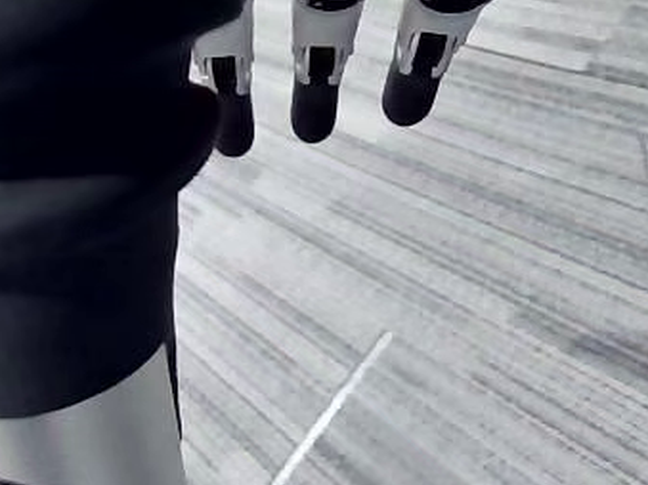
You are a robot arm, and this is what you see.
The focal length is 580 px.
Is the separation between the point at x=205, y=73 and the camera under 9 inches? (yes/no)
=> Yes.
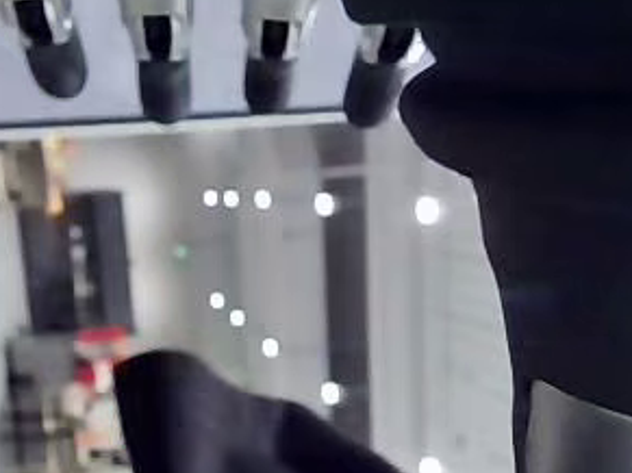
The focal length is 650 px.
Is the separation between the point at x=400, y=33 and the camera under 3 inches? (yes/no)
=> No.
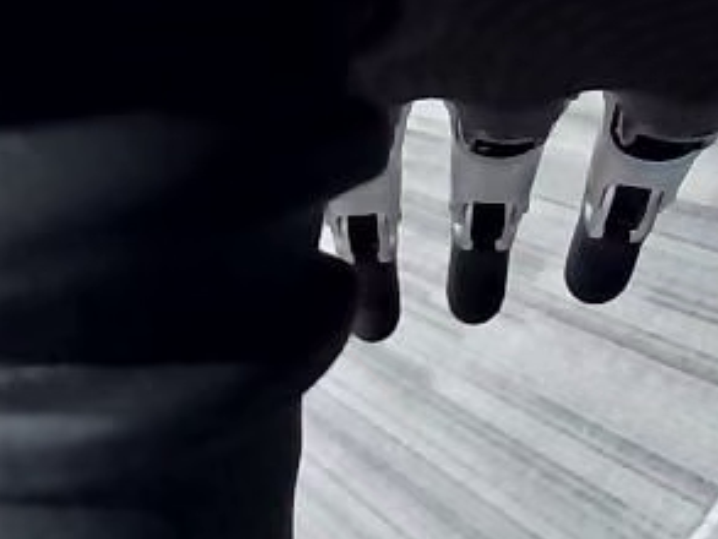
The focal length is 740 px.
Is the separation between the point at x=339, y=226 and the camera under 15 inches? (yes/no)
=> Yes.
